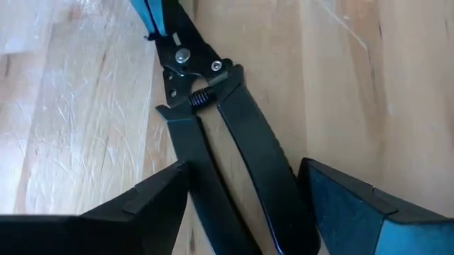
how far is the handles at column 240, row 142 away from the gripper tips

21 millimeters

